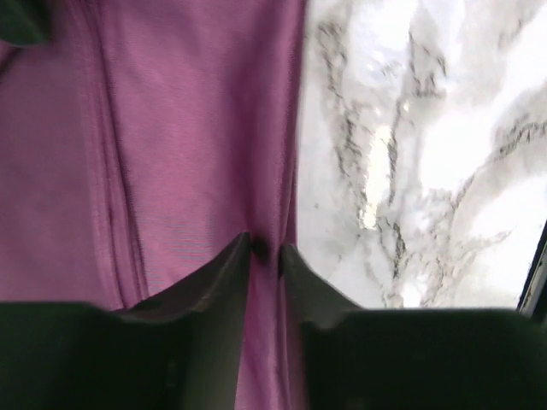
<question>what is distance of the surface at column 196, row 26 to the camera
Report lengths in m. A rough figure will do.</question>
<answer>It's 0.14 m away.</answer>
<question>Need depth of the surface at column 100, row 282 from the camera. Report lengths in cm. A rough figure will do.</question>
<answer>I'd estimate 17 cm.</answer>
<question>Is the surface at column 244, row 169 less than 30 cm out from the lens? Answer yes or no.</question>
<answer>yes</answer>
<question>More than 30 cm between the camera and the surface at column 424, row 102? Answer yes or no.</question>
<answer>no</answer>
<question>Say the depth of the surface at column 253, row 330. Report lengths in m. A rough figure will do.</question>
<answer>It's about 0.17 m away.</answer>
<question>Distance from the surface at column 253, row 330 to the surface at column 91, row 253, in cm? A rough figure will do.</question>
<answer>I get 9 cm.</answer>
